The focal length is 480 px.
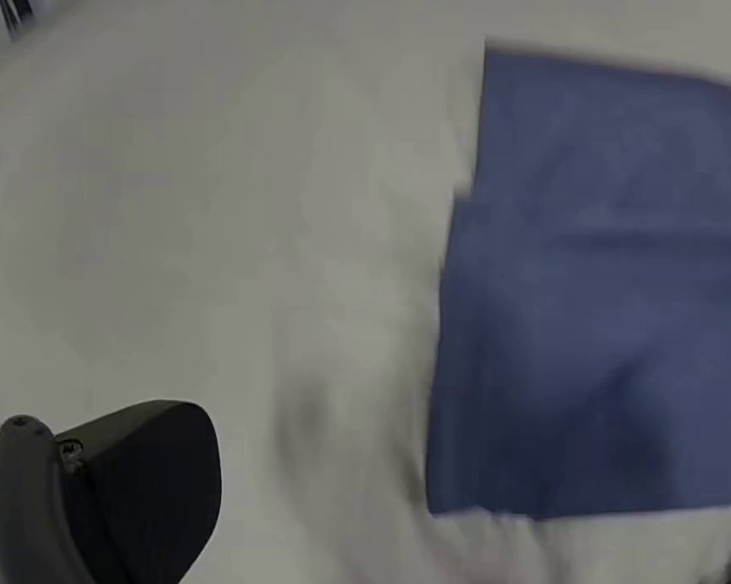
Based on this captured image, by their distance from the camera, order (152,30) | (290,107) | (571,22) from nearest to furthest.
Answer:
(290,107), (571,22), (152,30)

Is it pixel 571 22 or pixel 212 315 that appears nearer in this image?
pixel 212 315

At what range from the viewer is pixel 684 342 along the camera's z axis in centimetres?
20.5

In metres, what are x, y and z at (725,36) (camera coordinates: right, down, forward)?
(0.435, -0.300, 0.401)

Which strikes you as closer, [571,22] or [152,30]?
[571,22]

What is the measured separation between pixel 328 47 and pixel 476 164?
25.6 centimetres

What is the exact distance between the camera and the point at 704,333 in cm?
20.5

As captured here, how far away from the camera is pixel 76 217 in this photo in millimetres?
339

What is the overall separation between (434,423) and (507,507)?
0.049 m

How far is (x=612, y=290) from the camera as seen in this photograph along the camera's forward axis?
231mm

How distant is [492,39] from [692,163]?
260 mm

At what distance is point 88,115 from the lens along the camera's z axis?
1.444 feet

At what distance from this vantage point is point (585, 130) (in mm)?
311

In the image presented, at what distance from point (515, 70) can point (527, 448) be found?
1.077 feet

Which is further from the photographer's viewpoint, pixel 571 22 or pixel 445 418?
pixel 571 22

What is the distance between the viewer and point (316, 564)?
7.37 inches

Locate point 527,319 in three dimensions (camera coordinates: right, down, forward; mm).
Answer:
(80, 16, 232)

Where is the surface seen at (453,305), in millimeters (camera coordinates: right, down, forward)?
(45, 8, 245)

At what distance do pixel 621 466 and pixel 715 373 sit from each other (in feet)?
0.229

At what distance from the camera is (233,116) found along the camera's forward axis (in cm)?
39.2

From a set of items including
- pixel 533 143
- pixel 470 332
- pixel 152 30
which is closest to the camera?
pixel 470 332

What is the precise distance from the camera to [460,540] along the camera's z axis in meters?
0.188

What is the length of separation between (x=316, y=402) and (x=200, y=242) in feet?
0.454
